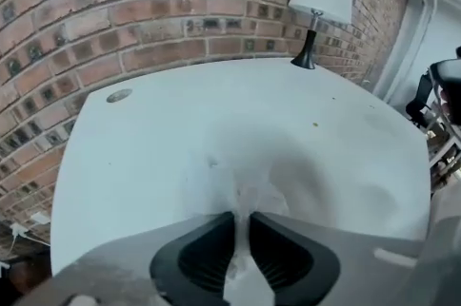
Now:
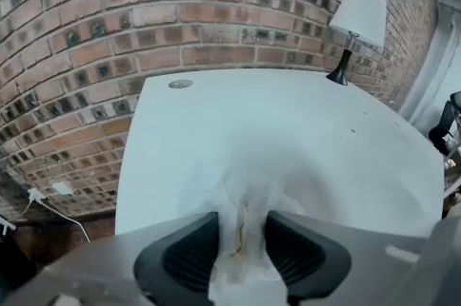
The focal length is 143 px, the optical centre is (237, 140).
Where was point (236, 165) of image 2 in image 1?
[154, 198]
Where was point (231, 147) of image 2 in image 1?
[153, 173]
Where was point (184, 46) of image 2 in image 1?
[123, 51]
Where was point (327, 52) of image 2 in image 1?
[290, 36]
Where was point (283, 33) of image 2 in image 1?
[236, 20]
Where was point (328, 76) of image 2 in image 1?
[292, 61]
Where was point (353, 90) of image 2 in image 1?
[322, 74]
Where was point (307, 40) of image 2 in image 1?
[265, 24]
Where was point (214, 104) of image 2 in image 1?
[147, 115]
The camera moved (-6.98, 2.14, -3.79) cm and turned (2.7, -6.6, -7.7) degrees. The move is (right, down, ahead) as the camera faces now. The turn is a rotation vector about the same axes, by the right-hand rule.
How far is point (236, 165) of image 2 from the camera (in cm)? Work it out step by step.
Match in image 1: (154, 198)
Lens distortion: too large to triangulate
Depth by eye ~ 16.3 cm
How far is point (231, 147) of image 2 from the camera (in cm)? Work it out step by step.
Match in image 1: (153, 173)
Lens distortion: too large to triangulate
Depth by eye ~ 18.3 cm
